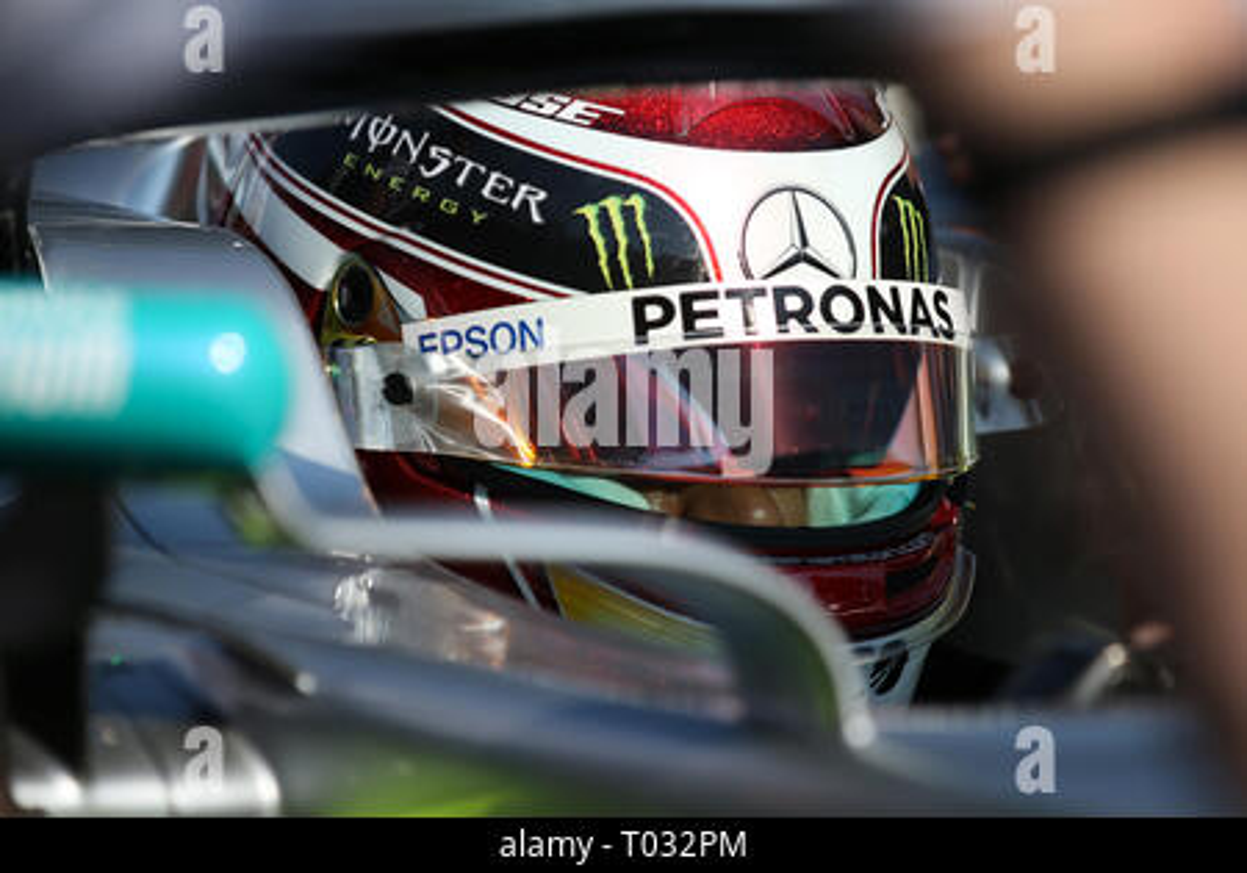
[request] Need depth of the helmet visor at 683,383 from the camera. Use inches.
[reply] 31 in
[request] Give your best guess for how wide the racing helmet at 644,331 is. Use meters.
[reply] 0.21 m
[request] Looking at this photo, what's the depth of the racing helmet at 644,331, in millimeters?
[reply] 796 mm
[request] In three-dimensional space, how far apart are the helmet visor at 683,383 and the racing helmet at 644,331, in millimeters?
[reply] 25 mm
